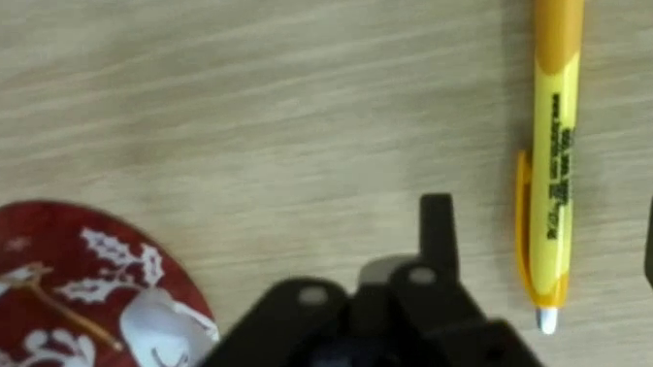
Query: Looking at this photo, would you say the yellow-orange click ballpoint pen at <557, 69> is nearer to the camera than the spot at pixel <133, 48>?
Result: yep
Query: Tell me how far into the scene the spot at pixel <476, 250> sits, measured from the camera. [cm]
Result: The spot at pixel <476, 250> lies at roughly 19.3 centimeters from the camera.
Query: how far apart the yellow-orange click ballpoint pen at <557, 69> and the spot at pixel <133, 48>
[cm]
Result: Straight-line distance, the yellow-orange click ballpoint pen at <557, 69> to the spot at pixel <133, 48>: 10.7 centimeters.
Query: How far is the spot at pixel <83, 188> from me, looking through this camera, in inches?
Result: Along the camera's viewing axis, the spot at pixel <83, 188> is 8.5 inches out.
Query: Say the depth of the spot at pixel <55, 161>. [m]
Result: From the viewpoint of this photo, the spot at pixel <55, 161> is 0.213 meters away.
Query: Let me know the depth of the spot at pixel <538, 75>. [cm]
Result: The depth of the spot at pixel <538, 75> is 16.0 centimeters.
